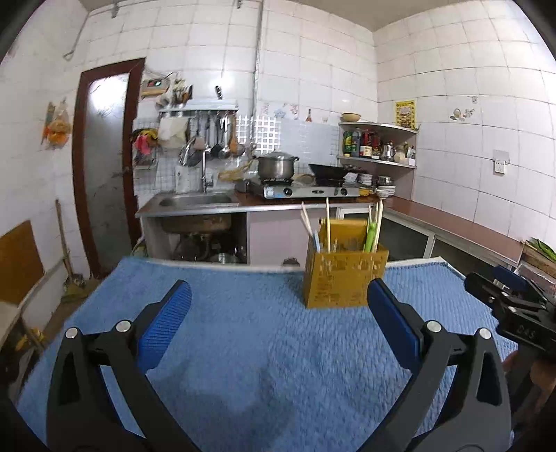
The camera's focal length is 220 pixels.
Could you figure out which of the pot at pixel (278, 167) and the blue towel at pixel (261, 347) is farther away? The pot.
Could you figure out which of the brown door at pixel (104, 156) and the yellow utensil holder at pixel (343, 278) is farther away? The brown door.
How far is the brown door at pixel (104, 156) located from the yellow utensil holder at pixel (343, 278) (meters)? Looks like 1.855 meters.
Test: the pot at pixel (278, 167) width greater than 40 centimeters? No
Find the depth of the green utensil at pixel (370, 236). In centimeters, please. Around 42.5 centimeters.
